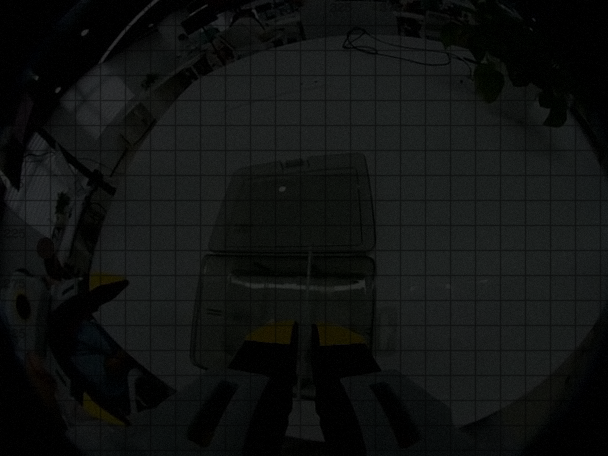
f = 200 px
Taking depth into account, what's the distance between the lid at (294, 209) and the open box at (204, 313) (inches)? 5 inches
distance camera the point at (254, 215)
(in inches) 8 inches
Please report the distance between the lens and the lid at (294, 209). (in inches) 8 inches
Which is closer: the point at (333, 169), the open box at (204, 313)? the open box at (204, 313)
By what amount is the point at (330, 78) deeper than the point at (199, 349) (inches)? 8 inches
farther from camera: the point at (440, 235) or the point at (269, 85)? the point at (269, 85)
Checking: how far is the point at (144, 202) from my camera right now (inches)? 14 inches
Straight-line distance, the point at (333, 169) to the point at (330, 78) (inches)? 12 inches
